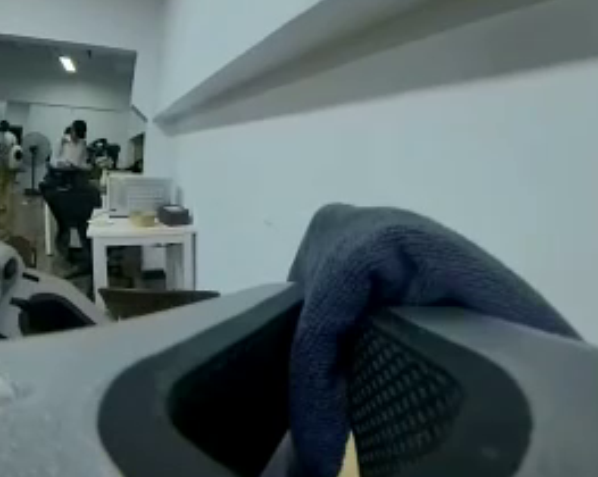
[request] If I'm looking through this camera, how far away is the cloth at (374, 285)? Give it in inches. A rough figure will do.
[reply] 3 inches.
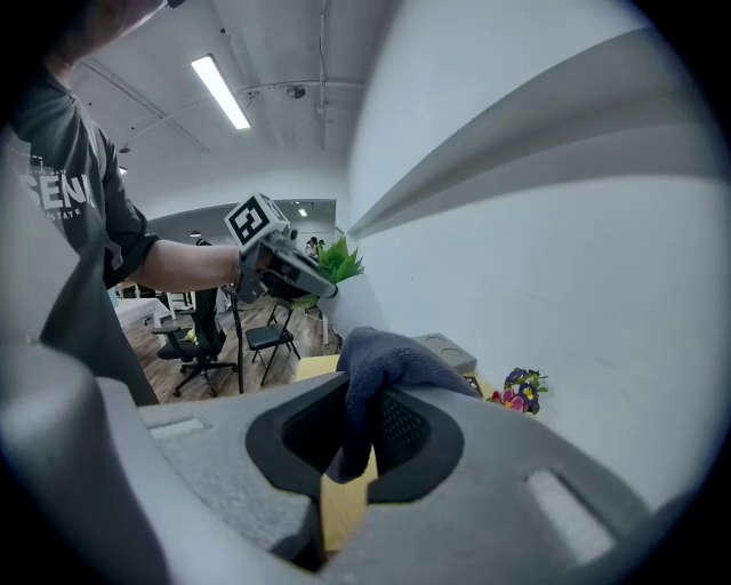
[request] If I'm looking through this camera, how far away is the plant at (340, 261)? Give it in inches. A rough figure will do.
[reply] 12 inches.
